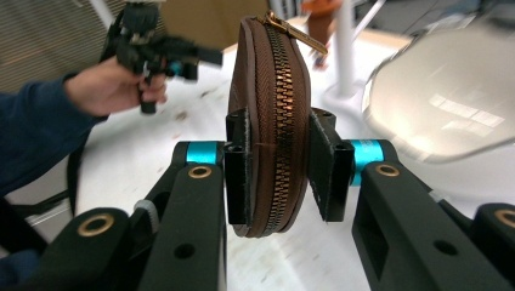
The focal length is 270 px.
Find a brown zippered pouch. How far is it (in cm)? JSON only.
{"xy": [271, 87], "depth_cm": 10.3}
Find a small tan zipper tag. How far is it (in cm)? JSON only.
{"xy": [271, 20], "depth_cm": 13.0}
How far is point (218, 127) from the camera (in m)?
0.376
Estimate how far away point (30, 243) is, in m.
0.432
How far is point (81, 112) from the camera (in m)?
0.357
